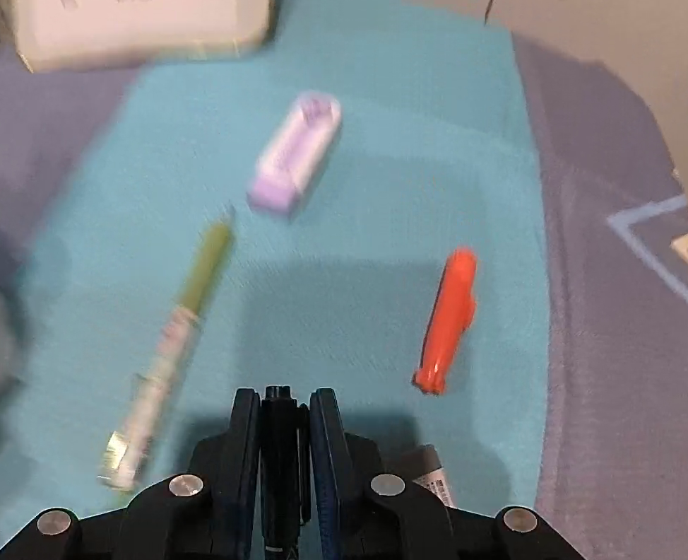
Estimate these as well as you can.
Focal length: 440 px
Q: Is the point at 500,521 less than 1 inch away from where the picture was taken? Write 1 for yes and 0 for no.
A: 0
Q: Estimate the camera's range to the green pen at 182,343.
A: 6.2 inches
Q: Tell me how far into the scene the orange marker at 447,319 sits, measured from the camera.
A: 7.0 inches
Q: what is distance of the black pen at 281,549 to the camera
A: 4.2 inches
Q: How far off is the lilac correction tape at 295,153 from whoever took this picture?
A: 7.9 inches
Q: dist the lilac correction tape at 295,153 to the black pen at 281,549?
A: 6.6 inches
